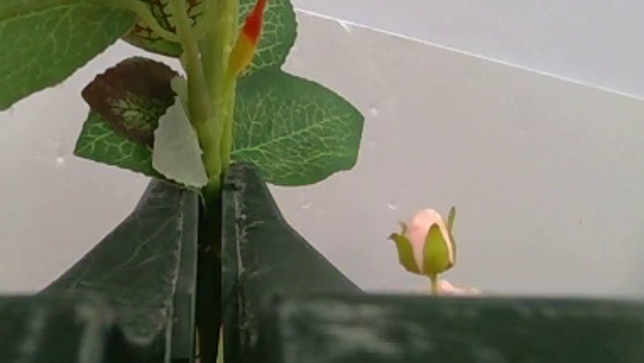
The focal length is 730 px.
what depth is the surface at (46, 14) at
Answer in a sentence.
Answer:
The camera is separated from the surface at (46, 14) by 3.8 inches.
Please tell me the depth of the surface at (600, 80) as seen from the camera. Answer in a sentence.
Answer:
The distance from the camera to the surface at (600, 80) is 20.3 inches.
From the surface at (600, 80), how far is the surface at (550, 233)? Answer in a sentence.
Answer:
The distance from the surface at (600, 80) to the surface at (550, 233) is 4.4 inches.
checking depth order, the surface at (171, 93) or the surface at (550, 233) nearer the camera? Answer in a sentence.
Answer:
Of the surface at (171, 93) and the surface at (550, 233), the lower depth value goes to the surface at (171, 93).
Say the depth of the surface at (519, 12). Answer in a sentence.
Answer:
From the viewpoint of this photo, the surface at (519, 12) is 19.1 inches away.
